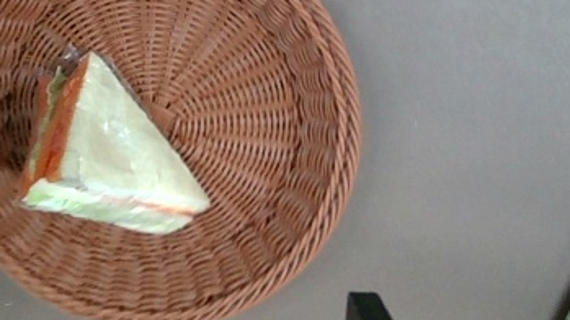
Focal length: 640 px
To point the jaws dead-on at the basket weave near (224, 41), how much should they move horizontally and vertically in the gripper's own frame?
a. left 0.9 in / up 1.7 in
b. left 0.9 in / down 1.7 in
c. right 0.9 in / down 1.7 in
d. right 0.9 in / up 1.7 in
d
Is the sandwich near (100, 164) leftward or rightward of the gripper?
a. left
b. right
a
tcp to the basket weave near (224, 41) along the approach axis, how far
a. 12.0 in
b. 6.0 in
a
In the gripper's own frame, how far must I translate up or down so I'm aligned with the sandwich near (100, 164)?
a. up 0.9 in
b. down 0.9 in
b
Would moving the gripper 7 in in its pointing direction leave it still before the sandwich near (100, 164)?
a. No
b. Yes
b
